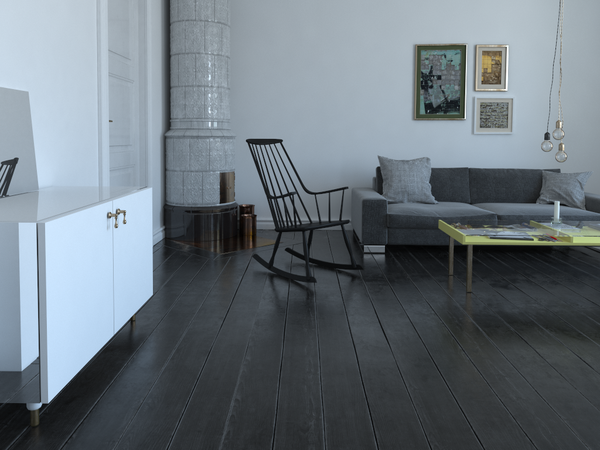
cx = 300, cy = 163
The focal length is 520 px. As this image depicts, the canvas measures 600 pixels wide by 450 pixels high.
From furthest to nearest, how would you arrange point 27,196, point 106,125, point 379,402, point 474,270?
point 27,196 → point 474,270 → point 106,125 → point 379,402

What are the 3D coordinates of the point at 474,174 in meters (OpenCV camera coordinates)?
(1.78, 0.12, 5.27)

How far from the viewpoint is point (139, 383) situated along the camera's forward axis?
2126mm

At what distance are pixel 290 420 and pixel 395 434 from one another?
1.21ft

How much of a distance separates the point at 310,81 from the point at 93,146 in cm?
274

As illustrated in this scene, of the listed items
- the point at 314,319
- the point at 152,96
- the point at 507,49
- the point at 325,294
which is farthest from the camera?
the point at 507,49

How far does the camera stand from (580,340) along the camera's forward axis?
2.61 metres

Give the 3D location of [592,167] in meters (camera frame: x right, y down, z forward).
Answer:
(3.20, 0.04, 5.63)

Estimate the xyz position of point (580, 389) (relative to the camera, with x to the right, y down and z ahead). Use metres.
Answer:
(1.15, 0.92, 2.11)

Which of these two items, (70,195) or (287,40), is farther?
(70,195)

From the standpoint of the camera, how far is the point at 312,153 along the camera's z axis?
5.65m

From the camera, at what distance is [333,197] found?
5.67 meters

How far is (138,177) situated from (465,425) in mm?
3497

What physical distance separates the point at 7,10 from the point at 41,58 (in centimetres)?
36

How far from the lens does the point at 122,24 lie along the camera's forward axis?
13.6 ft

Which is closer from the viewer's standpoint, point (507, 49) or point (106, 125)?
point (106, 125)

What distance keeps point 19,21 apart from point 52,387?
5.74ft

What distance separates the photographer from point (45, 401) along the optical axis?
68.1 inches

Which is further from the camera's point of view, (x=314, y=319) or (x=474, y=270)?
(x=474, y=270)

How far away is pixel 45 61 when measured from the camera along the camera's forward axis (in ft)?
9.21

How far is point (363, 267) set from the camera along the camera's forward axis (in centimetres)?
405

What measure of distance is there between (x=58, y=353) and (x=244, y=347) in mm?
930

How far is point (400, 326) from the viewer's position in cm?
279
